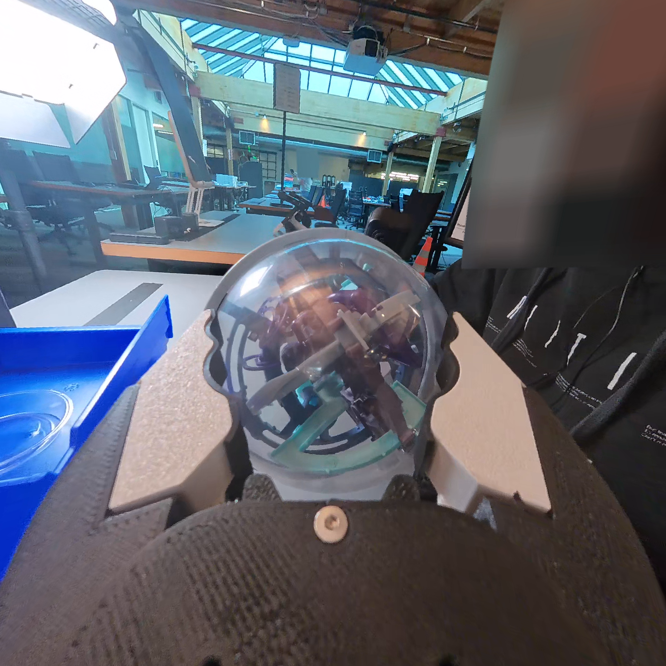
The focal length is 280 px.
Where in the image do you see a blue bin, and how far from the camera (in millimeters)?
(72, 360), 380 millimeters

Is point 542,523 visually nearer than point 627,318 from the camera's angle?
Yes

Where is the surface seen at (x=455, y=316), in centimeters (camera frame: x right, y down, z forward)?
(5.3, -0.7, 12.0)

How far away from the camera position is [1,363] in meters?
0.354

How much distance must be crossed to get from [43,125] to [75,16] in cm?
28.5

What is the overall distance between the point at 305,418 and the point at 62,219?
445.6cm

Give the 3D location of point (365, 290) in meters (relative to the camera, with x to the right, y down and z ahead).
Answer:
(0.016, -0.021, 0.136)

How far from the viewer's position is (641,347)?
239 mm

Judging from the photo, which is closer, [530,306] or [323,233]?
[323,233]

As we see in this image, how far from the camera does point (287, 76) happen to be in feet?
8.215

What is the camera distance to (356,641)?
0.038 m

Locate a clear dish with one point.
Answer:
(28, 425)

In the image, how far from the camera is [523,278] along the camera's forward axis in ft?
1.292

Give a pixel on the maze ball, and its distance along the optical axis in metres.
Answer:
(324, 353), 0.125 metres

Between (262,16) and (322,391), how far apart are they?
5929 mm

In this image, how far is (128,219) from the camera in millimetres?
3967

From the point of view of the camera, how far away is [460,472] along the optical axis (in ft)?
0.207

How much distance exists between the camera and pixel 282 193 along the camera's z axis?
118.3cm

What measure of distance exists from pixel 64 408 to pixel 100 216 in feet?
15.832

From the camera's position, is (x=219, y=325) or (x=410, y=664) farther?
(x=219, y=325)
